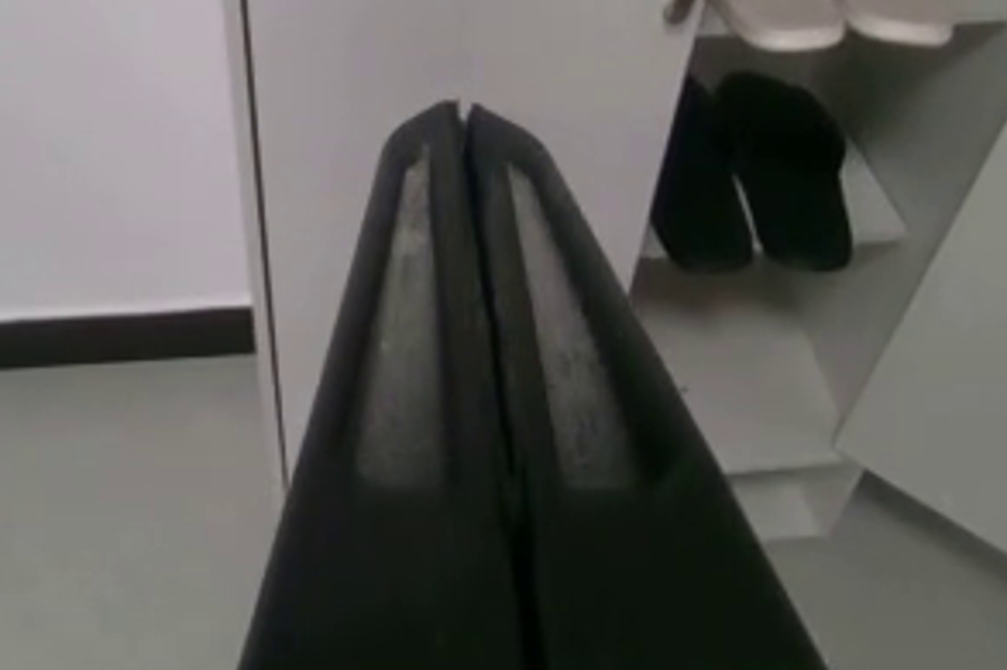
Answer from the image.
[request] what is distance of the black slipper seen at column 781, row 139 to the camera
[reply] Around 104.6 cm.
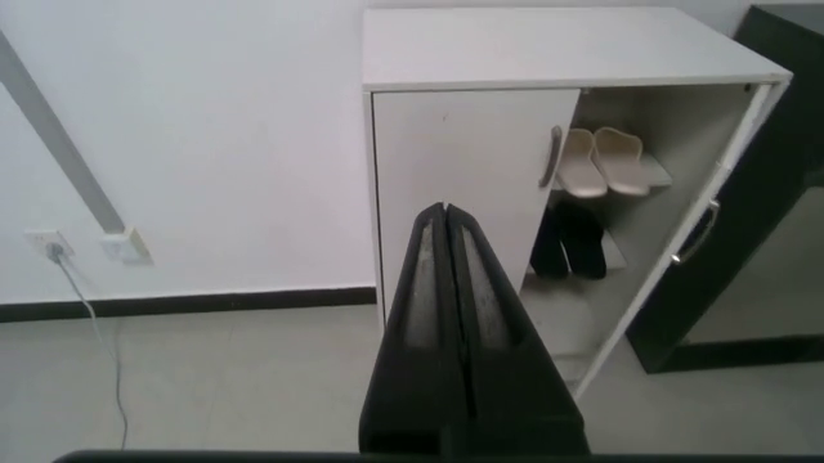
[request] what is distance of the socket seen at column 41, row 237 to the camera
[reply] Around 107.9 cm.
